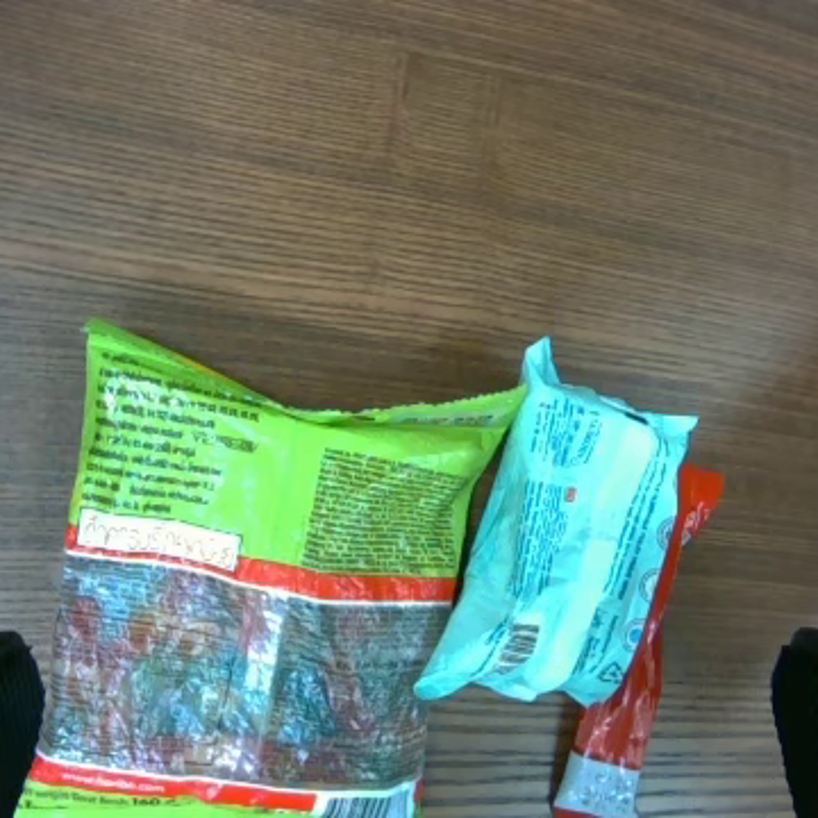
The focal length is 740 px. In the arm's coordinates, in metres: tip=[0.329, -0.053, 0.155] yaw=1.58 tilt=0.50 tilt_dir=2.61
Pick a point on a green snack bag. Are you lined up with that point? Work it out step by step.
Green snack bag: pixel (264, 530)
Going straight down, the gripper lands at: (289, 503)
Offset right in the picture ≈ -0.008 m
Offset up in the picture ≈ -0.008 m
Picture right, in the arm's axes = (cos(yaw), sin(yaw)) = (cos(1.58), sin(1.58)) = (-0.009, 1.000)
Picture up, in the arm's axes = (-sin(yaw), cos(yaw)) = (-1.000, -0.009)
Move = offset right × picture right + offset up × picture up = -0.008 × (-0.009, 1.000) + (-0.008) × (-1.000, -0.009) = (0.008, -0.008) m
New position = tip + move = (0.329, -0.053) + (0.008, -0.008) = (0.337, -0.061) m
Length of the move = √(0.008² + (-0.008)²) = 0.011 m
Lined up (within 0.02 m)? 0.011 < 0.02, so yes
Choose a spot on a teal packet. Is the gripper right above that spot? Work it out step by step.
Teal packet: pixel (541, 635)
Going straight down, the gripper lands at: (289, 503)
Offset right in the picture ≈ 0.084 m
Offset up in the picture ≈ -0.047 m
Picture right, in the arm's axes = (cos(yaw), sin(yaw)) = (cos(1.58), sin(1.58)) = (-0.009, 1.000)
Picture up, in the arm's axes = (-sin(yaw), cos(yaw)) = (-1.000, -0.009)
Move = offset right × picture right + offset up × picture up = 0.084 × (-0.009, 1.000) + (-0.047) × (-1.000, -0.009) = (0.046, 0.084) m
New position = tip + move = (0.329, -0.053) + (0.046, 0.084) = (0.375, 0.031) m
Length of the move = √(0.046² + 0.084²) = 0.096 m
Lined up (within 0.02 m)? 0.096 ≥ 0.02, so no
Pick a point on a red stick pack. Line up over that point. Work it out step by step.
Red stick pack: pixel (607, 757)
Going straight down, the gripper lands at: (289, 503)
Offset right in the picture ≈ 0.123 m
Offset up in the picture ≈ -0.106 m
Picture right, in the arm's axes = (cos(yaw), sin(yaw)) = (cos(1.58), sin(1.58)) = (-0.009, 1.000)
Picture up, in the arm's axes = (-sin(yaw), cos(yaw)) = (-1.000, -0.009)
Move = offset right × picture right + offset up × picture up = 0.123 × (-0.009, 1.000) + (-0.106) × (-1.000, -0.009) = (0.105, 0.124) m
New position = tip + move = (0.329, -0.053) + (0.105, 0.124) = (0.434, 0.071) m
Length of the move = √(0.105² + 0.124²) = 0.162 m
Lined up already (within 0.02 m)? 0.162 ≥ 0.02, so no
